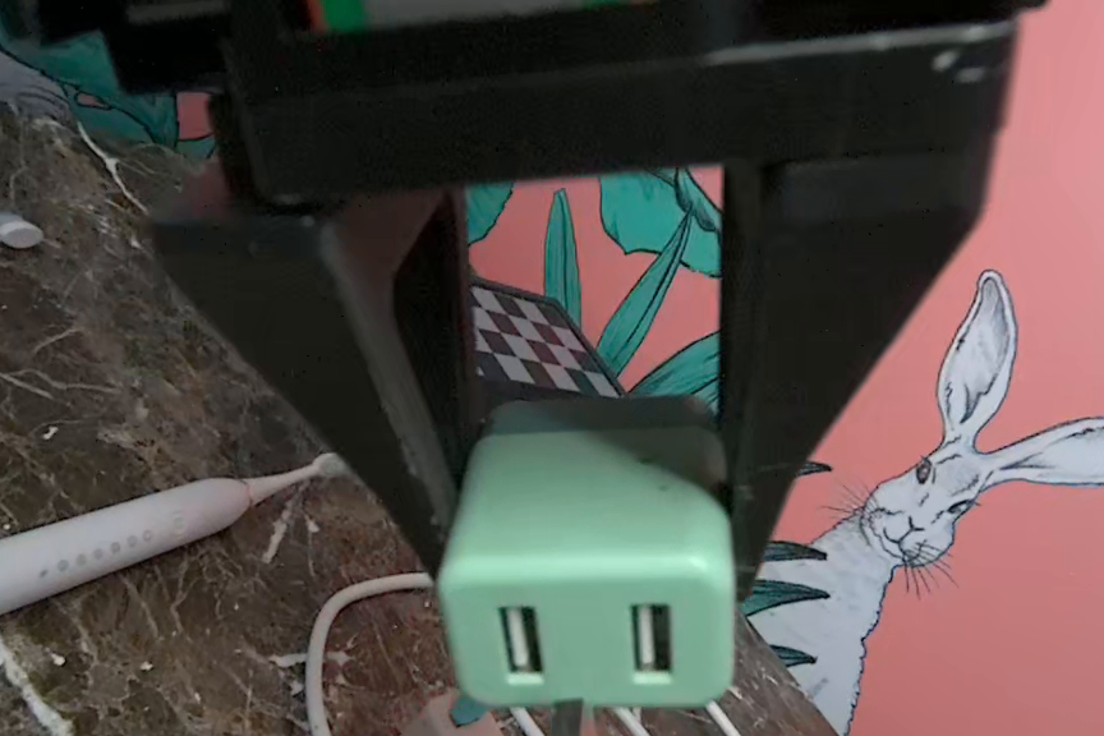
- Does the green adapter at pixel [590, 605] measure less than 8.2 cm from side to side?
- Yep.
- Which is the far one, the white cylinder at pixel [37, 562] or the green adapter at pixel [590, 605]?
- The white cylinder.
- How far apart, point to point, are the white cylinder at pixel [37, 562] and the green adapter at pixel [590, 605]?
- 11.0 in.
